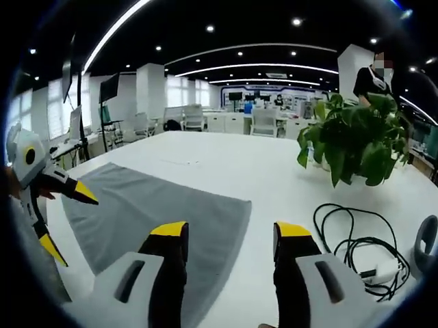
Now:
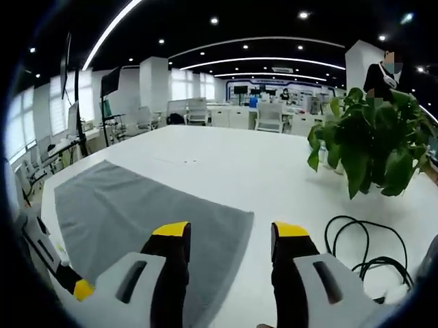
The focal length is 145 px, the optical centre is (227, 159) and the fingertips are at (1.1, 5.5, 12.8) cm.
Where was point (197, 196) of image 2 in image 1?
[200, 189]
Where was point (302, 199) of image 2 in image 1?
[293, 192]
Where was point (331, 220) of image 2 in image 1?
[318, 207]
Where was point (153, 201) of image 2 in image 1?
[162, 195]
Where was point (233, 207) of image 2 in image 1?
[233, 197]
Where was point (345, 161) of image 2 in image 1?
[328, 156]
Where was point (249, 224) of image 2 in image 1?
[247, 210]
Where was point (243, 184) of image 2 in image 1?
[241, 180]
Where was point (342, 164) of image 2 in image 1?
[326, 159]
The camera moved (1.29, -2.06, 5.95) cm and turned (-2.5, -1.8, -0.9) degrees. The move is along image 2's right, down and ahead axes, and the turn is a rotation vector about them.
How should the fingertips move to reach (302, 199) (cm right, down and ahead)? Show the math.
Same point in image 1: (293, 192)
Lens distortion: too large to triangulate
Depth by eye ≈ 30.4 cm
Right of the camera ≈ 18.1 cm
Down from the camera ≈ 9.7 cm
Offset = (right, down, depth) − fingertips = (18.1, 9.7, 30.4) − (1.1, 5.5, 12.8) = (17.0, 4.2, 17.6) cm
Between the fingers? no
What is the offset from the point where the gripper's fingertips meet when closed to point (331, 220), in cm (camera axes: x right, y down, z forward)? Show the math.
Same point in image 1: (318, 207)
Lens distortion: too large to triangulate
Depth by eye ≈ 22.7 cm
Right of the camera ≈ 22.0 cm
Down from the camera ≈ 12.9 cm
Offset = (right, down, depth) − fingertips = (22.0, 12.9, 22.7) − (1.1, 5.5, 12.8) = (20.9, 7.4, 9.9) cm
Between the fingers? no
